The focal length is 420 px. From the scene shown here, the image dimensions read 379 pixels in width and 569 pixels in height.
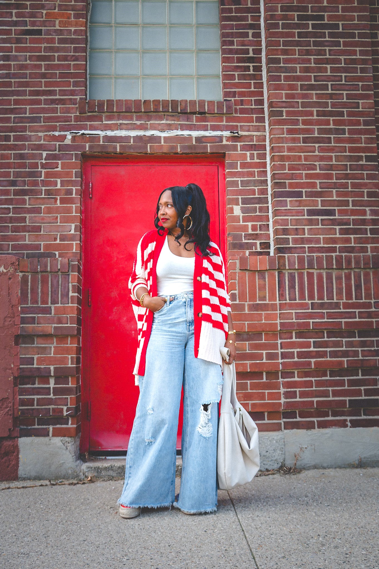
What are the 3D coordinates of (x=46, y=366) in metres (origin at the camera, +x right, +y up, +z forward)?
(-1.11, -0.63, 3.27)

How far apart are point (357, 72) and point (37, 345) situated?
3491 mm

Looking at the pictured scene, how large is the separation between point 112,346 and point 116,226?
1005 millimetres

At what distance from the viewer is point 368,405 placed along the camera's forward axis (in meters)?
3.35

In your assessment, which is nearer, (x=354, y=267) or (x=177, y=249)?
(x=177, y=249)

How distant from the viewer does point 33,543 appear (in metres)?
2.21

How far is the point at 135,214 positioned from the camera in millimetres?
3551

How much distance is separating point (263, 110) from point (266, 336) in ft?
6.27

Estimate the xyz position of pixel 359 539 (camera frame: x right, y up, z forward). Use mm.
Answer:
(884, -1324, 2188)

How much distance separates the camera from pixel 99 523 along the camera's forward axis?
7.92 ft

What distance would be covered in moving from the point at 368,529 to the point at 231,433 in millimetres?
882

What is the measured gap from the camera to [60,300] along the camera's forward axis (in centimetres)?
329

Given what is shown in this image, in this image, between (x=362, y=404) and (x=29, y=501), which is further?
(x=362, y=404)

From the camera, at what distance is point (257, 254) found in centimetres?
346

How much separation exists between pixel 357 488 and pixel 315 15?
3.78 metres

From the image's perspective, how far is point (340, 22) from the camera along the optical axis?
3.61m

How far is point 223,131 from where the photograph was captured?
11.6 ft

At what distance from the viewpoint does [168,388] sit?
2.50 meters

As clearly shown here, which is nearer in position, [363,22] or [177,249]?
[177,249]

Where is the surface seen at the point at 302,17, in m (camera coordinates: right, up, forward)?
(0.96, 2.27, 3.59)

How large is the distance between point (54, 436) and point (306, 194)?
2762 mm
